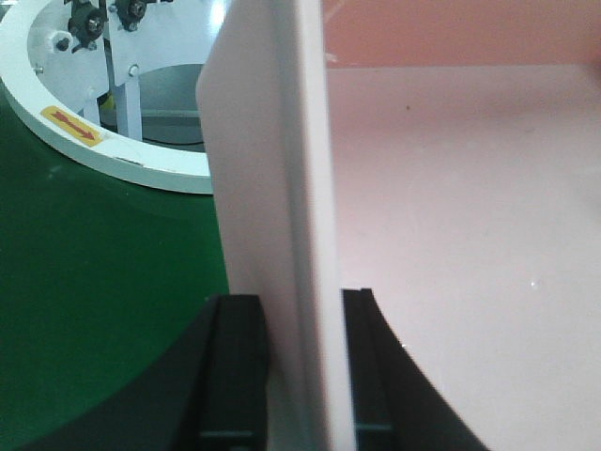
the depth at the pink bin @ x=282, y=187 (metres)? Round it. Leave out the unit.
0.10
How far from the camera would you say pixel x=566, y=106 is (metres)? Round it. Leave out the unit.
0.27
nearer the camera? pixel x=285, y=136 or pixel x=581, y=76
pixel x=285, y=136
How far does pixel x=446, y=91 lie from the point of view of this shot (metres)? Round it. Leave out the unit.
0.24
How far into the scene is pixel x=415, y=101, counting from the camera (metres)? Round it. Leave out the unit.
0.23
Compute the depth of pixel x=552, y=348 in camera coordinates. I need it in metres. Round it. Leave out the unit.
0.22
